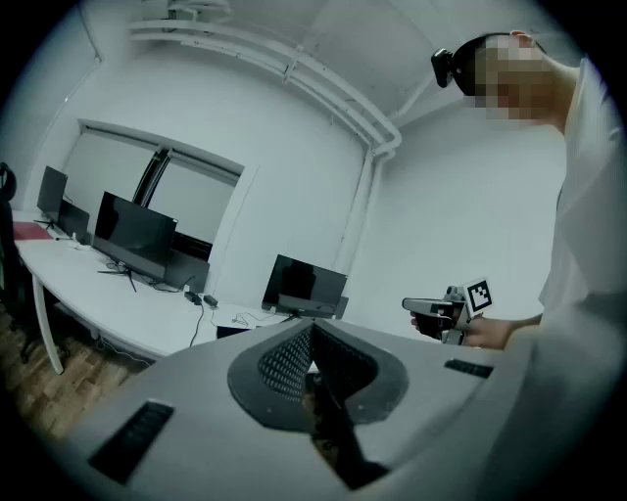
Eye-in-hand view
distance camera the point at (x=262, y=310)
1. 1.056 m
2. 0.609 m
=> 1
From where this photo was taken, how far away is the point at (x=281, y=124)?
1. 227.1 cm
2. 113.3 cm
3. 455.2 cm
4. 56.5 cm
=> 2
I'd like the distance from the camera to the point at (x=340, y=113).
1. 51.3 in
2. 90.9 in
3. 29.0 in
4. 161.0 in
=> 1
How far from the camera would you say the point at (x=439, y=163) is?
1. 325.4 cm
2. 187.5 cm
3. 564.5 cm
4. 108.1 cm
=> 4
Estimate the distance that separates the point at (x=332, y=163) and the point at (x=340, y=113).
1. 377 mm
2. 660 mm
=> 2
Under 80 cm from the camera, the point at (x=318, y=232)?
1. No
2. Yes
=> 1
